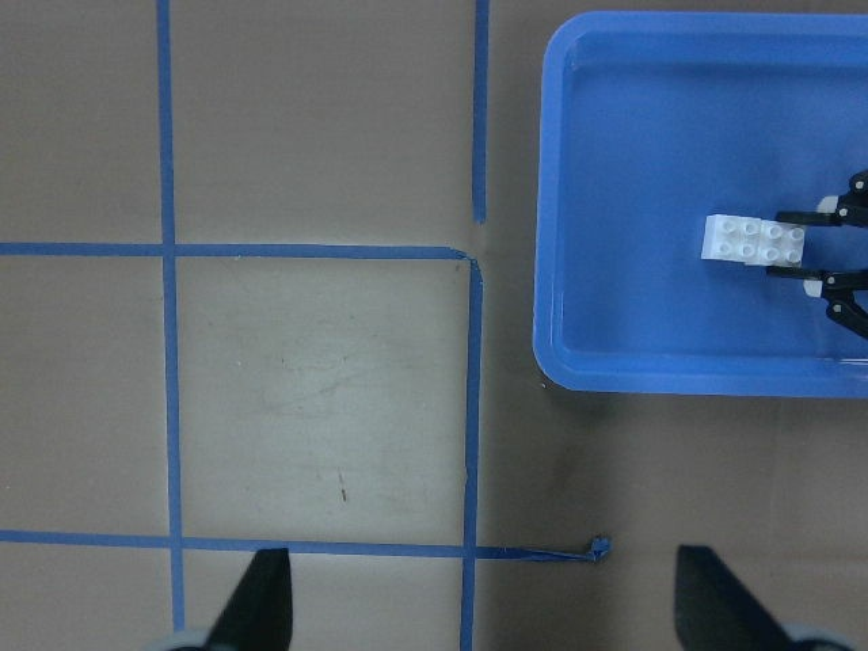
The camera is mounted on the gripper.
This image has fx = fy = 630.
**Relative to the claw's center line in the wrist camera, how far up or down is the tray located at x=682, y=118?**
up 17.7 cm

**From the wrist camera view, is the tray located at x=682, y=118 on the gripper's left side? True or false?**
false

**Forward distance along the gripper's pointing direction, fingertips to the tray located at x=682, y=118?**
32.8 cm

